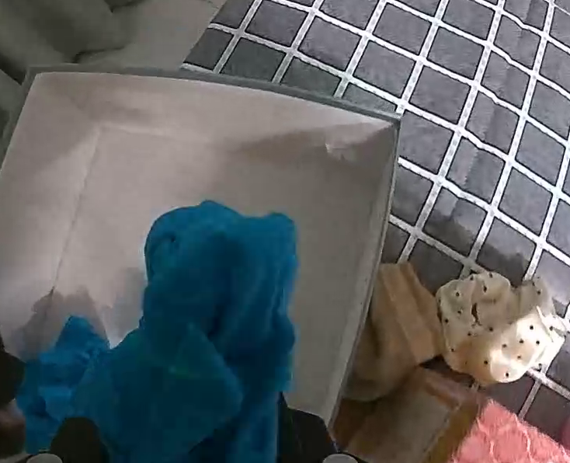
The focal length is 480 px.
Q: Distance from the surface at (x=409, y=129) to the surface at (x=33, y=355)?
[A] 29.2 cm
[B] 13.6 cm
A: A
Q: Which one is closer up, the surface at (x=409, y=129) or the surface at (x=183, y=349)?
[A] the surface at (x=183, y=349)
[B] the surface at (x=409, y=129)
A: A
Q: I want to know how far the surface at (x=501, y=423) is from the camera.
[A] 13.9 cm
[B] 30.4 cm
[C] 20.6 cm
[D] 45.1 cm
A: A
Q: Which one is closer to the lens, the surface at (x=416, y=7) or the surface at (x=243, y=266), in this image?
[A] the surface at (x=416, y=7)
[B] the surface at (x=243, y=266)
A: B
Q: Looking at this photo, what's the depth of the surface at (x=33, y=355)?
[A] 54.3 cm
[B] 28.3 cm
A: B
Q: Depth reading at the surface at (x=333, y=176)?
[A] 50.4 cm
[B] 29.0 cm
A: B
